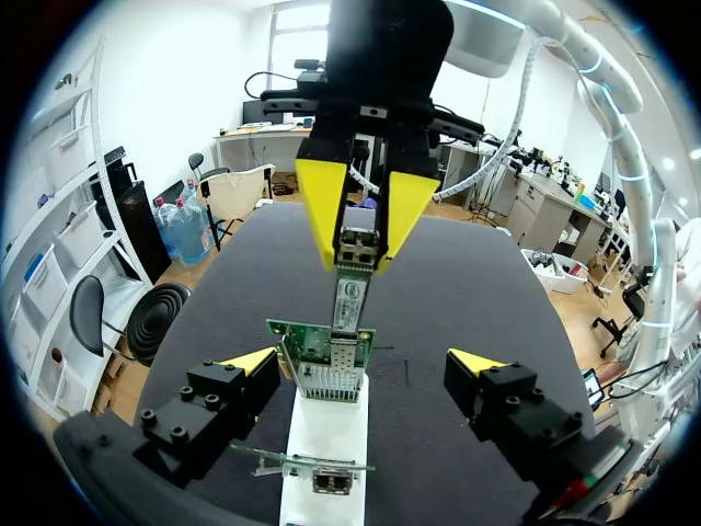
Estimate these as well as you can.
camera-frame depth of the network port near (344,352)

14.0 centimeters

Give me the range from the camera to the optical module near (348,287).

10.9 centimeters

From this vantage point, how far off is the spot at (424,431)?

20.3 centimeters

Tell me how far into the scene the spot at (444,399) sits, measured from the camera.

23.3 centimeters

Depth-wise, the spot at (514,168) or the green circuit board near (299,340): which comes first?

the green circuit board near (299,340)

